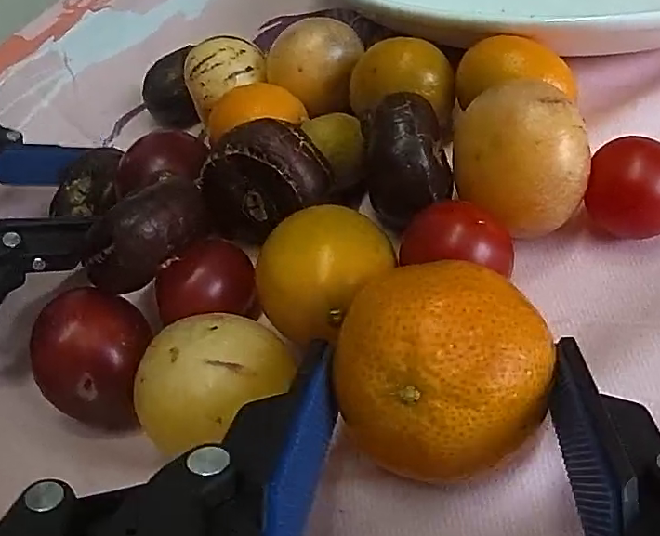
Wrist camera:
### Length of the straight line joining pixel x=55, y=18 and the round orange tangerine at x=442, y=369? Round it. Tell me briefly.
19 inches

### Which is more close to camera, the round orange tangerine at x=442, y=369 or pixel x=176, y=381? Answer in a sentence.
The round orange tangerine at x=442, y=369 is closer to the camera.

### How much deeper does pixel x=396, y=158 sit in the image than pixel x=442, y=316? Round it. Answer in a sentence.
Pixel x=396, y=158 sits 2 inches further back.

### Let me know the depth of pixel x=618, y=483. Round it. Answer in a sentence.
Its depth is about 3 inches.

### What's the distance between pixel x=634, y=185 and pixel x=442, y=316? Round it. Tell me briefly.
3 inches or so.

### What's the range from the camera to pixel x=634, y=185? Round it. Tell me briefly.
5 inches or so.

